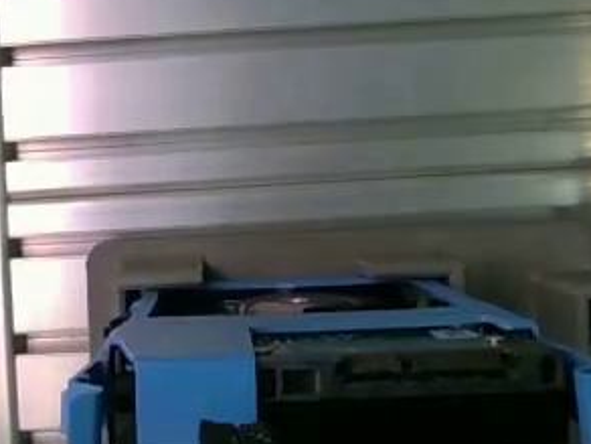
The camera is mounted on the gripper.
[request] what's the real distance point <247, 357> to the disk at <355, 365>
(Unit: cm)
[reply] 2.4 cm
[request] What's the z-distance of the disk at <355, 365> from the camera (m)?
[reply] 0.183 m
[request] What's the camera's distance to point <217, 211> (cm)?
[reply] 33.0 cm
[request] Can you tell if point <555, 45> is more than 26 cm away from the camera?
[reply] Yep
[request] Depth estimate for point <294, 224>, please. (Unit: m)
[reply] 0.334 m
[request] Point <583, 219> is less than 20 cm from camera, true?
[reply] Nope
